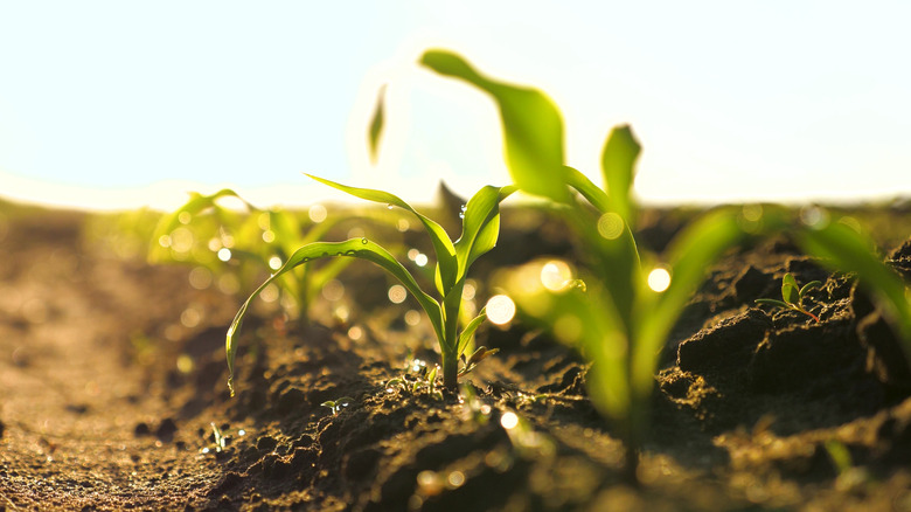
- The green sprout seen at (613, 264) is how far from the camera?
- 0.233m
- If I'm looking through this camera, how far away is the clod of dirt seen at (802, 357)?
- 0.282m
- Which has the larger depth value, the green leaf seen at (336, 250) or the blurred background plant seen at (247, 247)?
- the blurred background plant
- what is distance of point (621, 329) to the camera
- 0.238m
